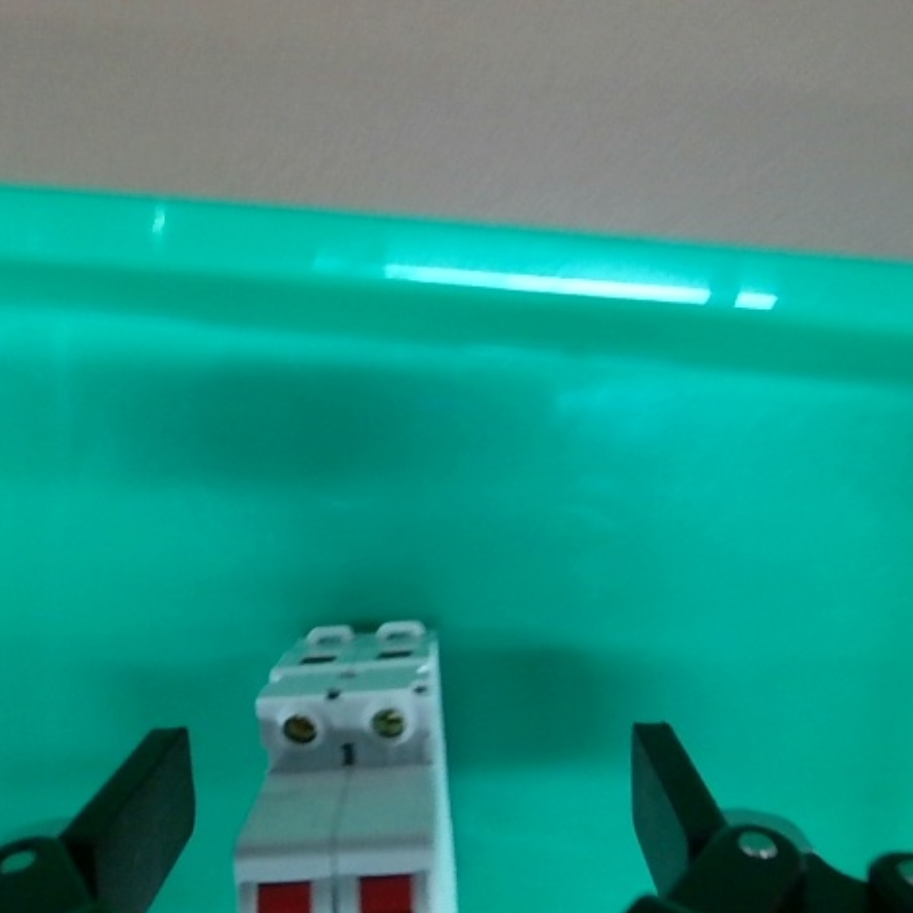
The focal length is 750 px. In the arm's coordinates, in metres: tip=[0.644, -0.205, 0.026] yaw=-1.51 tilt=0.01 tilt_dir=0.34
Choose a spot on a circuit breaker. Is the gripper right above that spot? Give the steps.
Circuit breaker: pixel (345, 776)
Where the gripper would land: (411, 739)
Error right in the picture: about -0.012 m
Error up in the picture: about -0.001 m
Picture right, in the arm's axes = (cos(yaw), sin(yaw)) = (cos(-1.51), sin(-1.51)) = (0.061, -0.998)
Picture up, in the arm's axes = (-sin(yaw), cos(yaw)) = (0.998, 0.061)
Move = error right * picture right + error up * picture up = -0.012 * (0.061, -0.998) + (-0.001) * (0.998, 0.061) = (-0.002, 0.012) m
Target = tip + move = (0.644, -0.205) + (-0.002, 0.012) = (0.642, -0.193) m
Length of the move = sqrt((-0.002)^2 + 0.012^2) = 0.012 m
Lined up (within 0.02 m)? 0.012 < 0.02, so yes
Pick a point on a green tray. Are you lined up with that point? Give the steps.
Green tray: pixel (805, 503)
Where the gripper would land: (411, 739)
Error right in the picture: about 0.099 m
Error up in the picture: about 0.047 m
Picture right, in the arm's axes = (cos(yaw), sin(yaw)) = (cos(-1.51), sin(-1.51)) = (0.061, -0.998)
Picture up, in the arm's axes = (-sin(yaw), cos(yaw)) = (0.998, 0.061)
Move = error right * picture right + error up * picture up = 0.099 * (0.061, -0.998) + 0.047 * (0.998, 0.061) = (0.053, -0.096) m
Target = tip + move = (0.644, -0.205) + (0.053, -0.096) = (0.697, -0.301) m
Length of the move = sqrt(0.053^2 + (-0.096)^2) = 0.110 m
Lined up (within 0.02 m)? 0.110 >= 0.02, so no
